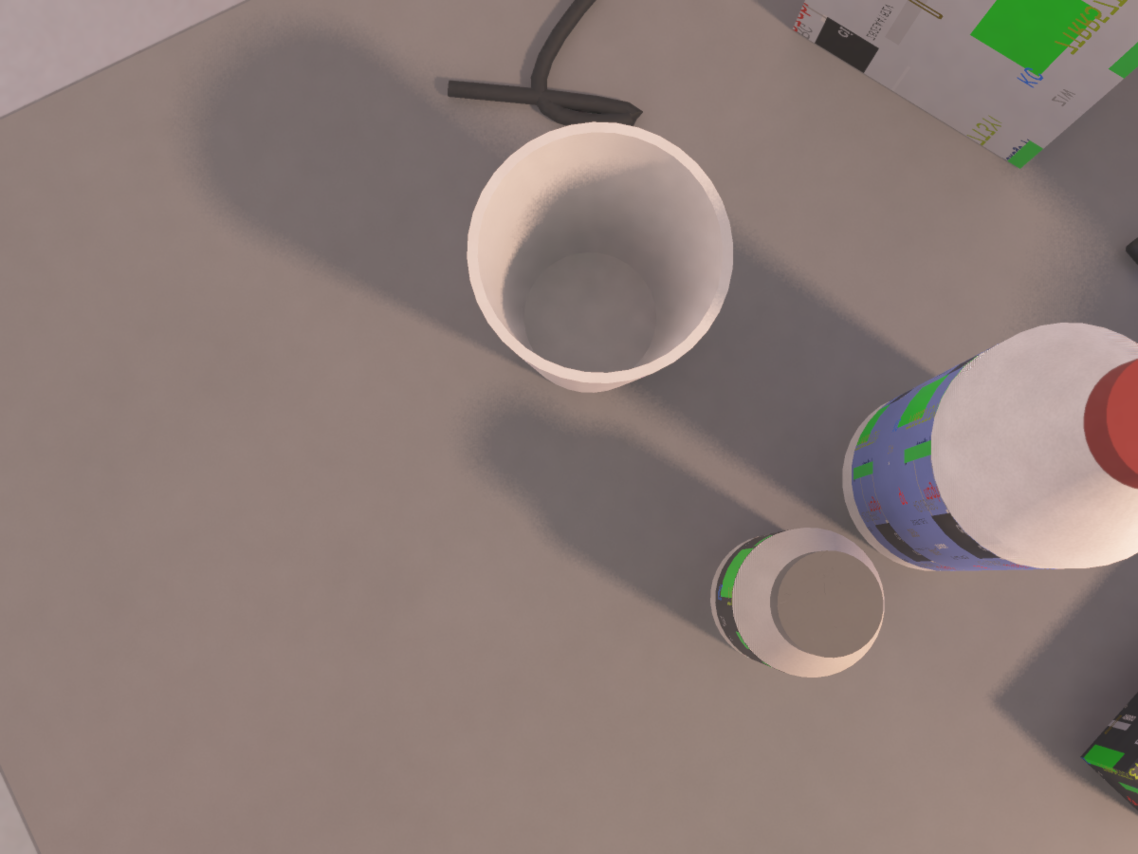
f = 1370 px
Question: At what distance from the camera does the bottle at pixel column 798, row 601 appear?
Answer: 38.6 cm

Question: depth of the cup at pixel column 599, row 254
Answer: 49.1 cm

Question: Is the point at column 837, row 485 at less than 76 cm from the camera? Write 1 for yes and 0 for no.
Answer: 1

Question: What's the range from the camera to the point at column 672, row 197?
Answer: 41.7 cm

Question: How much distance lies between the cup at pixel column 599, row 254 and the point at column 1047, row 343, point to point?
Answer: 18.5 cm

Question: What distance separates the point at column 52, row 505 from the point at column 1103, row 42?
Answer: 37.4 cm

